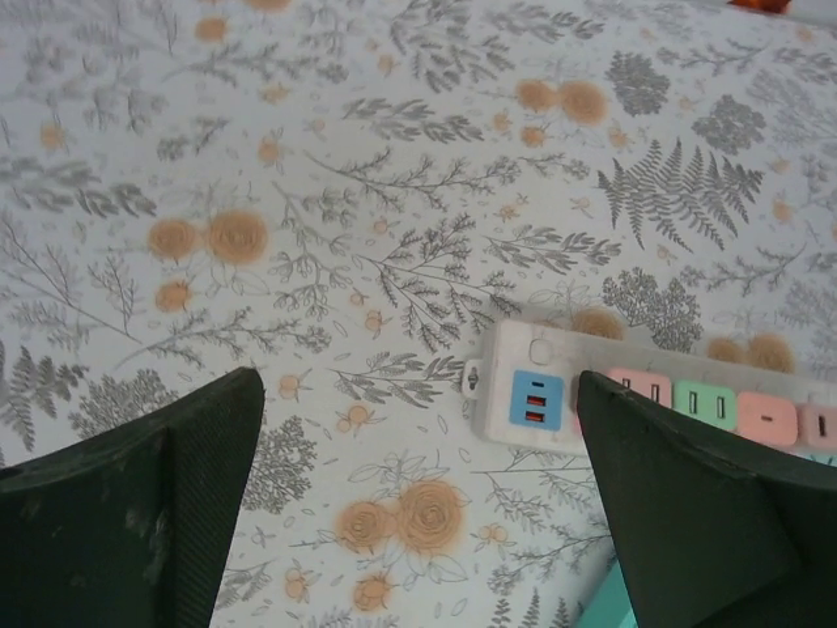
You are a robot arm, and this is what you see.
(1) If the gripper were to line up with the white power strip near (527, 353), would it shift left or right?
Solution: Right
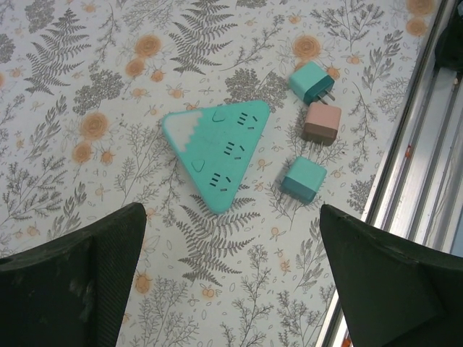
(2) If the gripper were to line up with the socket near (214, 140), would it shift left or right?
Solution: Left
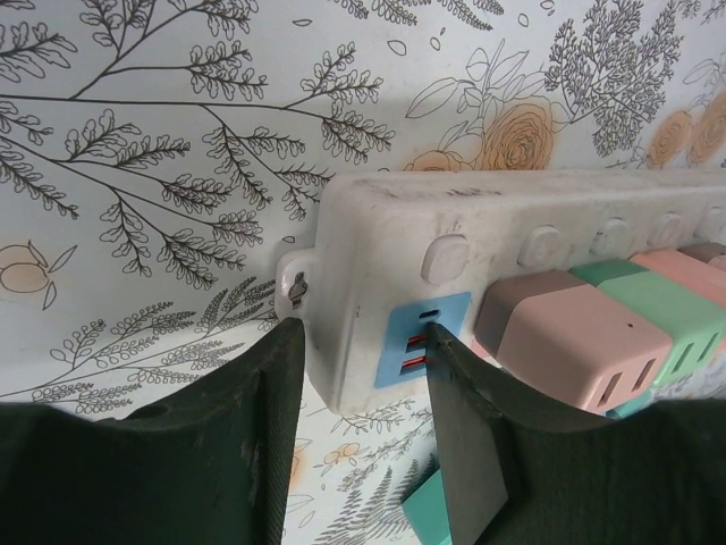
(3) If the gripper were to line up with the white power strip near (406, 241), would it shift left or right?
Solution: Right
